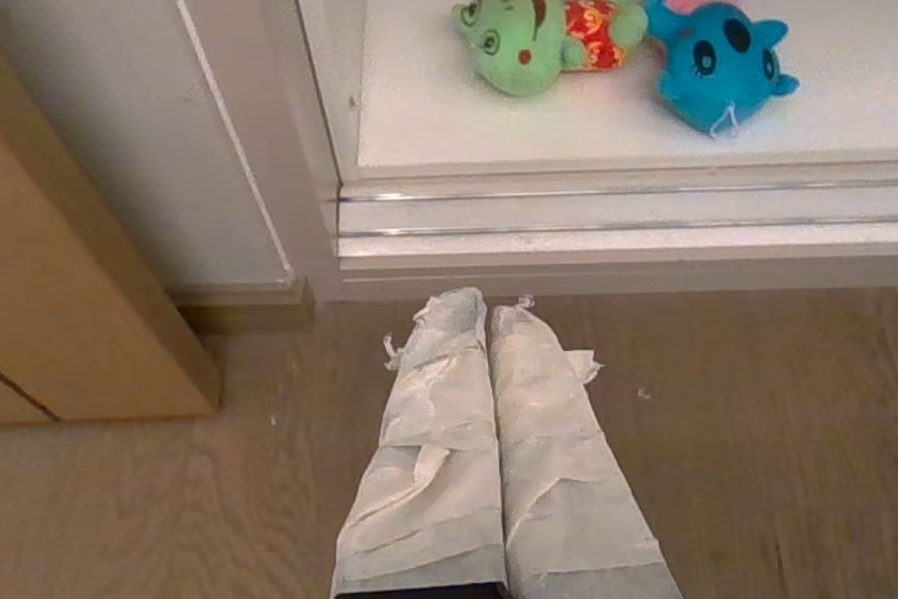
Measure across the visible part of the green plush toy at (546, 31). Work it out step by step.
Actual size ≈ 18.0 cm
Opposite edges: (472, 55), (637, 3)
Size in the image = √((637 - 472)² + (55 - 3)²) = 173 px
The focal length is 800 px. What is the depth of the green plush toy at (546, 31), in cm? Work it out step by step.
Distance from the camera = focal length × actual size / size in the image = 800 × 18.0 / 173 = 83.2 cm
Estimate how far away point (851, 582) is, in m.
0.692
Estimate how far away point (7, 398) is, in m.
0.734
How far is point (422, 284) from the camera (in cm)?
81.9
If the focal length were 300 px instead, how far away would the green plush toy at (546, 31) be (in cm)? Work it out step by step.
Distance from the camera = focal length × actual size / size in the image = 300 × 18.0 / 173 = 31.2 cm
